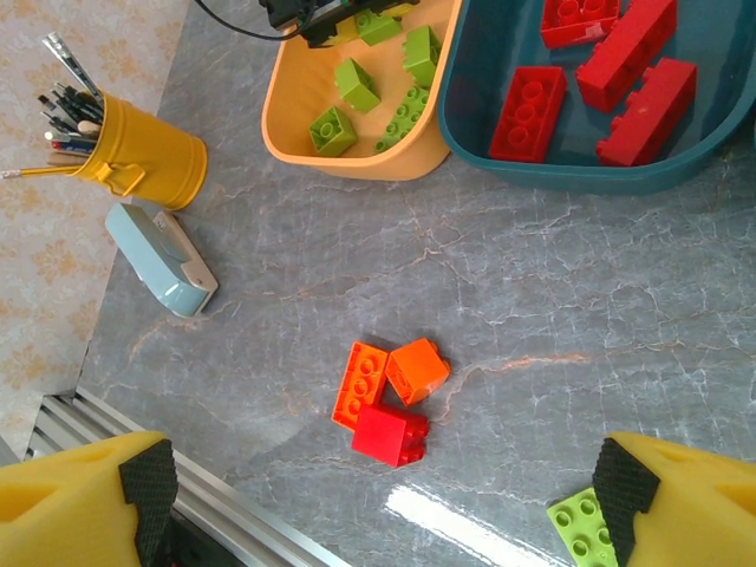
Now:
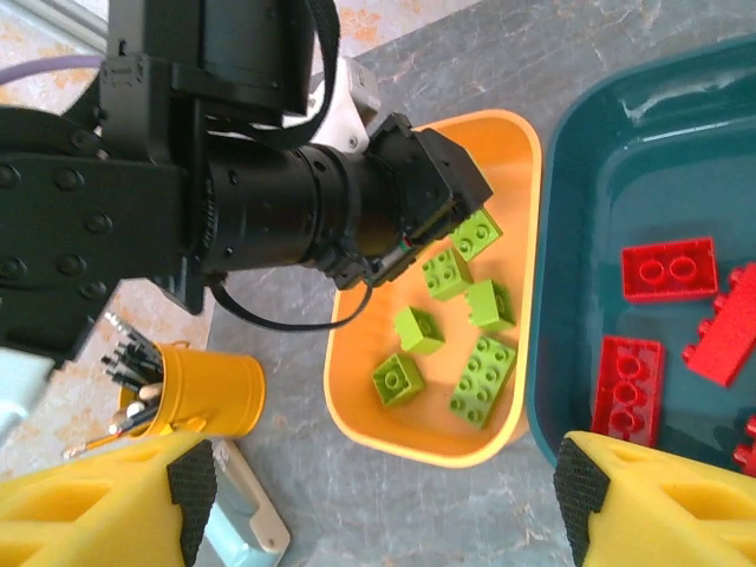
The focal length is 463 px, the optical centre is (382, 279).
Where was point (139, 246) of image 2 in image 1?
out of view
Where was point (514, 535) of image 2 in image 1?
[414, 254]
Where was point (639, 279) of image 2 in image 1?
[556, 16]
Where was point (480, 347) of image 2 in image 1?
[410, 95]
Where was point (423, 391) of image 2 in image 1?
[355, 144]
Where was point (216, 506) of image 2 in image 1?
[150, 247]
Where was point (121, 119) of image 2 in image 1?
out of view
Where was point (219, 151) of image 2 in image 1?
out of view
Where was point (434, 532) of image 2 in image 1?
[346, 262]
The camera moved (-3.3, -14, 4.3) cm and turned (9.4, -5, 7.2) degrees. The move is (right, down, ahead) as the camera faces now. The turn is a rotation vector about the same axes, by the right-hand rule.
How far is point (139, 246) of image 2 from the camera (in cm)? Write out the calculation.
Same point in image 1: out of view, so can't triangulate
Estimated depth ~ 13.9 cm
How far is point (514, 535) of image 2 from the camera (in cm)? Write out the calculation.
Same point in image 1: (414, 254)
Lens distortion: small
Without the rotation = (414, 254) rotated by (-9.4, 5, -7.2) degrees = (457, 324)
Disparity in y = 324 - 535 = -211 px
Pixels from centre = 324 - 279 = 45 px
Depth = (focal length * move down - pixels from centre * move ahead) / disparity = (463 * (-14) - 45 * 4.3) / (-211) = (-6482 - 193.5) / (-211) = -6675.5 / (-211) = 31.6 cm
